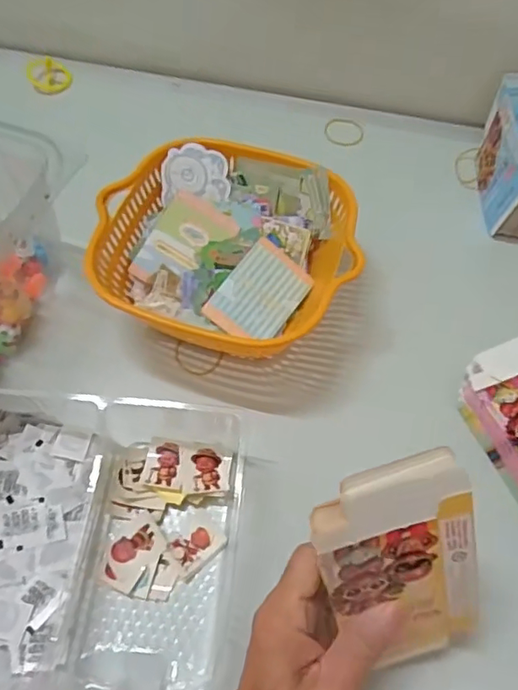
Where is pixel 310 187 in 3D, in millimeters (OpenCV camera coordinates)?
(46, -141, 470)

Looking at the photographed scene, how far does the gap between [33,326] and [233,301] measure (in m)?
0.181

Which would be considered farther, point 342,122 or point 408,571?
point 342,122

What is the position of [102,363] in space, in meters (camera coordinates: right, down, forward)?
(-0.137, 0.017, 0.458)

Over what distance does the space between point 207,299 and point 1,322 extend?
173 millimetres

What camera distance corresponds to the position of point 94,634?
35.4cm

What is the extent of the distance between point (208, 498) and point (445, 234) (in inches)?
15.21

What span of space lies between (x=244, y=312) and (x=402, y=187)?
0.278 meters

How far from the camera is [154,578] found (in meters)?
0.369

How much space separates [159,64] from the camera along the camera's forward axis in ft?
3.586

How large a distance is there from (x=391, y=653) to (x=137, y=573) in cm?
17.6

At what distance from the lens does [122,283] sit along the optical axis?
0.450 metres

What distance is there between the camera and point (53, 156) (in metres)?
0.399

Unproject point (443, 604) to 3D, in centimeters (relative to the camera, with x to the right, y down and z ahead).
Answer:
(10.8, 15.3, 30.8)

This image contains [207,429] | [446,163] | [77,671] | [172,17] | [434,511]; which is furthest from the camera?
[172,17]

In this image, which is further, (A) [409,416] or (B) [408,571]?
(A) [409,416]

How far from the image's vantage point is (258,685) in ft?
0.935

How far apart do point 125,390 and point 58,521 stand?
0.115 m

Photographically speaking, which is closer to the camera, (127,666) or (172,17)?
(127,666)

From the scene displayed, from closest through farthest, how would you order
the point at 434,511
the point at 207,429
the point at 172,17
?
the point at 434,511 → the point at 207,429 → the point at 172,17

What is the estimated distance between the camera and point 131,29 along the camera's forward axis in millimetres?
1002

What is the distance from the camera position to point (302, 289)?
46.6 centimetres

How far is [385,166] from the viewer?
0.611m
